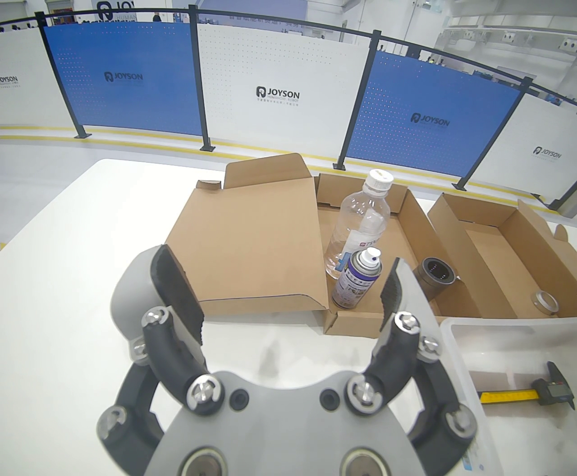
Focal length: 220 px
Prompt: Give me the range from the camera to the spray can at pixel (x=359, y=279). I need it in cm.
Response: ~27.5 cm

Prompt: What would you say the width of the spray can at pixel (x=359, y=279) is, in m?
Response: ~0.041 m

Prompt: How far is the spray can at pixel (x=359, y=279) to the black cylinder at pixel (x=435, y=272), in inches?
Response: ~5.7 in

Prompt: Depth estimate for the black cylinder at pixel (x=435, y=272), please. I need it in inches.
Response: ~12.8 in

